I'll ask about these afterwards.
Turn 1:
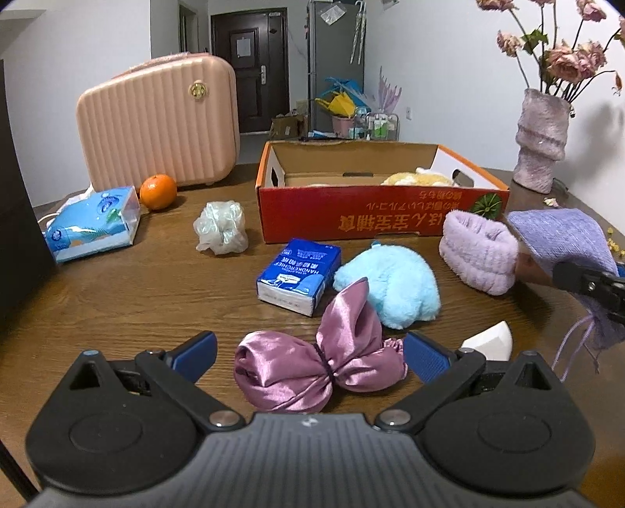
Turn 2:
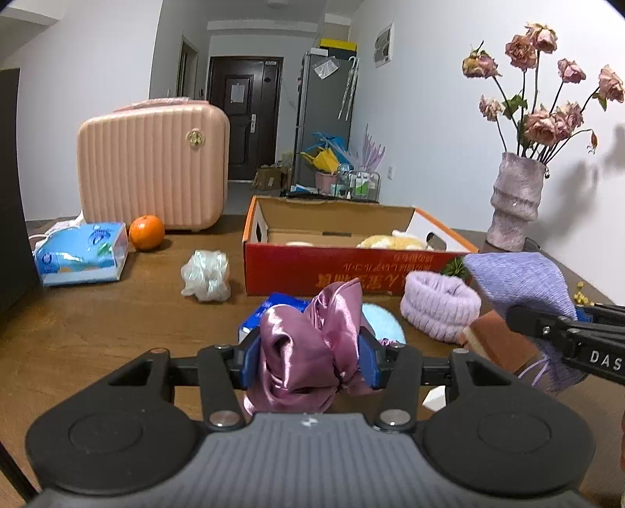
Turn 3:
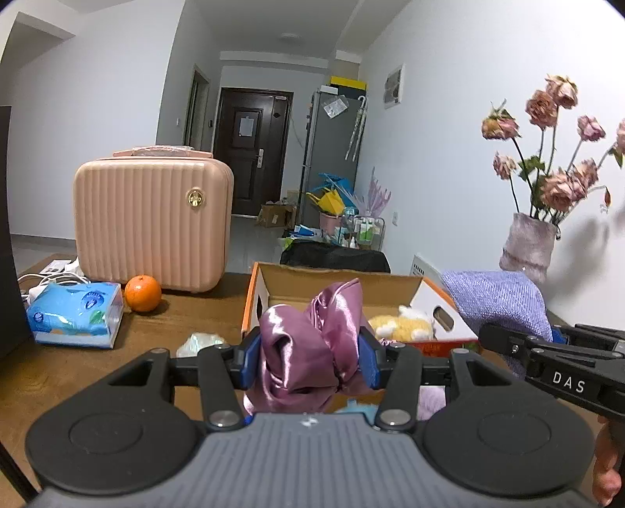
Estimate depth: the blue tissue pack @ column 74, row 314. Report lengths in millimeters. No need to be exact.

Around 284 millimetres.

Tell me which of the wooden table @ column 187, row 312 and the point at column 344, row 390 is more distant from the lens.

The wooden table @ column 187, row 312.

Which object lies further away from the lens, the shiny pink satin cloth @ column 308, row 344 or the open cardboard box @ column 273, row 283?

The open cardboard box.

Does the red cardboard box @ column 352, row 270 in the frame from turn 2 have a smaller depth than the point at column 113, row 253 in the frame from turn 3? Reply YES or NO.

YES.

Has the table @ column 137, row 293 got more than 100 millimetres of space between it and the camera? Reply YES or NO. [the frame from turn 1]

YES.

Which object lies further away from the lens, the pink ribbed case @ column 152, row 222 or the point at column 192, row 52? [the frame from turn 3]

The point at column 192, row 52.

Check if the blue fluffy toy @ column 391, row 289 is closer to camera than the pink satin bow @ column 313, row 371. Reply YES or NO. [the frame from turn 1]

NO.

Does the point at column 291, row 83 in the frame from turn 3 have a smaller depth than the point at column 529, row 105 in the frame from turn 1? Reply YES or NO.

NO.

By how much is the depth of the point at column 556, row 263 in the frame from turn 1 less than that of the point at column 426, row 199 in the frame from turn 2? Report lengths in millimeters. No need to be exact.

1290 millimetres.

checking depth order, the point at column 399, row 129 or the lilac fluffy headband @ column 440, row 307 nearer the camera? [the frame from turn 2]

The lilac fluffy headband @ column 440, row 307.

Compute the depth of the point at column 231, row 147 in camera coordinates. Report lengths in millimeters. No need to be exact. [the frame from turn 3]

Around 4339 millimetres.

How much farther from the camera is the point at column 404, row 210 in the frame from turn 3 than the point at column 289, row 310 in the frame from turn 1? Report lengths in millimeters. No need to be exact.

1549 millimetres.

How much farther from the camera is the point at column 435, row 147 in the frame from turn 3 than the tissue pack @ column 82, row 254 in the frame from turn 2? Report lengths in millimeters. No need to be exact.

1114 millimetres.

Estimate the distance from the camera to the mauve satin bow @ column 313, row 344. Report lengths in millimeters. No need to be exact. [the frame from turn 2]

Around 126 millimetres.

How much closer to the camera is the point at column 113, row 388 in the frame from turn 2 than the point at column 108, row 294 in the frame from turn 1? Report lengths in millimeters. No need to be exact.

205 millimetres.

